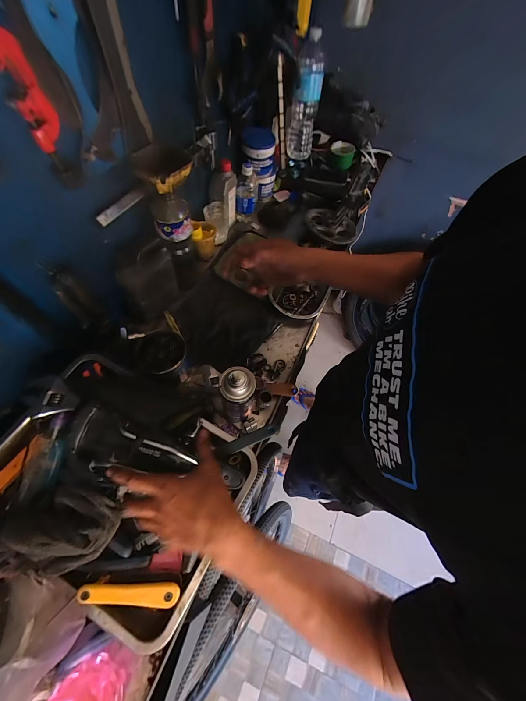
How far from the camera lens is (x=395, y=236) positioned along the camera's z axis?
4.336 ft

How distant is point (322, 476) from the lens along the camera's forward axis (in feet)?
1.707

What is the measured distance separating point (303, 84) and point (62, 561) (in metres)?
1.280

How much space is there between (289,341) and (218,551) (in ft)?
1.550

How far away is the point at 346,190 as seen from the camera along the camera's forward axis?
0.907 metres

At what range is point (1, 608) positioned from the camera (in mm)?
407

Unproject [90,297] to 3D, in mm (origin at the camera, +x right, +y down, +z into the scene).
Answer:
(-331, -103, 502)

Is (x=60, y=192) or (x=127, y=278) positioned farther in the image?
(x=127, y=278)

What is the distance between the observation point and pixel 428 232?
4.237 ft

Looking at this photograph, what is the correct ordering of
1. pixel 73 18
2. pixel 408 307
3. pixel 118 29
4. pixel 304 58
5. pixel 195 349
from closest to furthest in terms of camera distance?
pixel 408 307, pixel 73 18, pixel 118 29, pixel 195 349, pixel 304 58

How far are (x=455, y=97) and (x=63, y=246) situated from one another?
4.409 feet

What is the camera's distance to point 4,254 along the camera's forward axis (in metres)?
0.366

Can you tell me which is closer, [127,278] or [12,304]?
[12,304]

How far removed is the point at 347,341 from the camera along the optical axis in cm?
160.7

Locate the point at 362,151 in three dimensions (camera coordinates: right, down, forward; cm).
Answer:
(38.1, -76.0, 99.6)

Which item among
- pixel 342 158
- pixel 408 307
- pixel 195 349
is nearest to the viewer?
pixel 408 307

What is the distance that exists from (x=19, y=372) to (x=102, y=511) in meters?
0.266

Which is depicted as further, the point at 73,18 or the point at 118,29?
the point at 118,29

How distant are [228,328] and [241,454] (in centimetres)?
32.8

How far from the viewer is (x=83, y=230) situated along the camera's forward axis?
449 millimetres

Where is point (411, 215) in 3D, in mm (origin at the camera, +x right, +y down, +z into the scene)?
(715, -649, 1255)

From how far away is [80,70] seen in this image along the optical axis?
0.350 metres

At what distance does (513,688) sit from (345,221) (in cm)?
93.8
